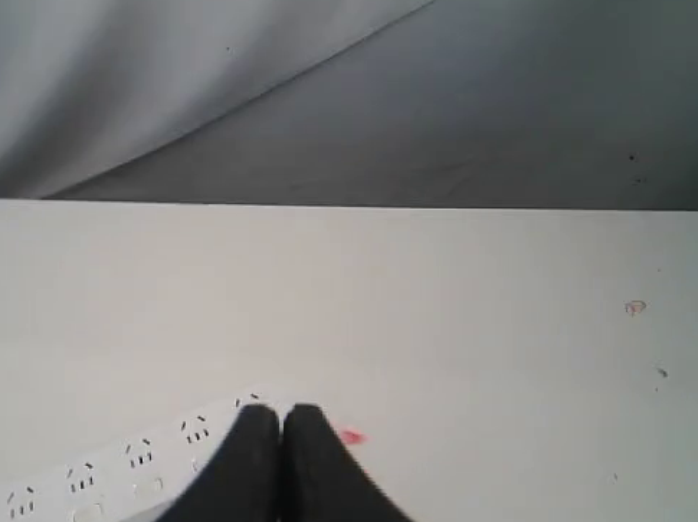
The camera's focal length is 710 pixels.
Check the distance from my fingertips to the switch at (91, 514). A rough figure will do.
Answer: 39cm from the fingertips.
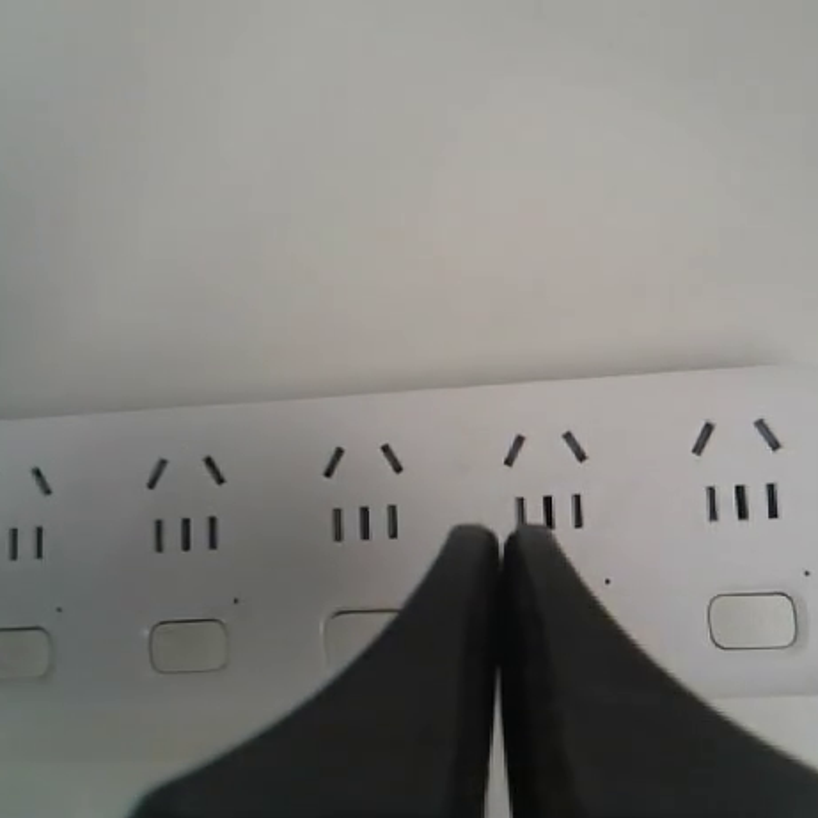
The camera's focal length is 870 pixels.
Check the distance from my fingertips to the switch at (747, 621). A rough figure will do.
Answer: 9cm from the fingertips.
